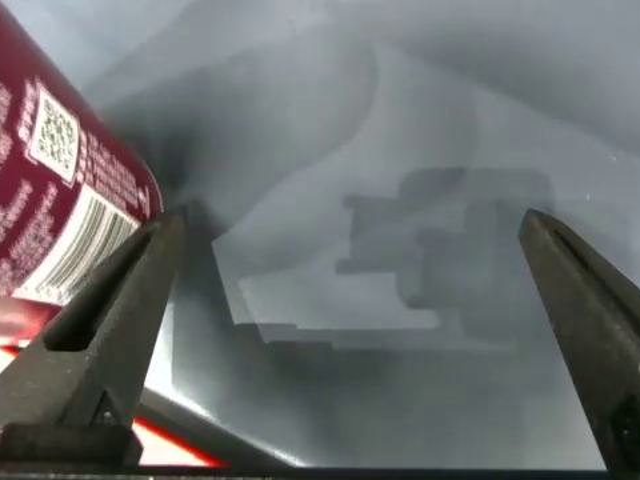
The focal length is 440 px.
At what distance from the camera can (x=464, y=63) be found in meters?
0.163

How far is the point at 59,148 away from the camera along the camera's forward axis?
0.089m

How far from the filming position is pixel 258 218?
0.146 metres

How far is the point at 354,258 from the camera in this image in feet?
0.470

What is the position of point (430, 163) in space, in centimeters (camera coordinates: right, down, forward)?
(3.8, -2.6, 15.2)

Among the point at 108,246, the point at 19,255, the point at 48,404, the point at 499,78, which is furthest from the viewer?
the point at 499,78

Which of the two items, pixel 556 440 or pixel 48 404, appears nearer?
pixel 48 404

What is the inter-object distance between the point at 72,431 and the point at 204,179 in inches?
3.84

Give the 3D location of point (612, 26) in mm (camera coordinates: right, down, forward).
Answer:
(112, -82, 169)

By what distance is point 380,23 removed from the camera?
0.166 metres

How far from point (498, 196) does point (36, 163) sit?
132 mm

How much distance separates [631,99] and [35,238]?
7.65 inches

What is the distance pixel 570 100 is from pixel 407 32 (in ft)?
0.212

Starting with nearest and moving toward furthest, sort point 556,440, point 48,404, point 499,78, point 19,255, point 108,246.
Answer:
1. point 48,404
2. point 19,255
3. point 108,246
4. point 556,440
5. point 499,78

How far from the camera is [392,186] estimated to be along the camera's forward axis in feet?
0.487

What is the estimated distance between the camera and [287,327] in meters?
0.142

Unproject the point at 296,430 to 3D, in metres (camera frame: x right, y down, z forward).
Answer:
(-0.007, 0.060, 0.138)

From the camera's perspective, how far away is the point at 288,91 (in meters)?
0.157

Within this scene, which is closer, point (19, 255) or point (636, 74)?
point (19, 255)

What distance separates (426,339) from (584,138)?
9.3cm

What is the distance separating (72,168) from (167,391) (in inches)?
2.94

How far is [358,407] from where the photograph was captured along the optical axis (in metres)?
0.139

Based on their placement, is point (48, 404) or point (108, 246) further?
point (108, 246)
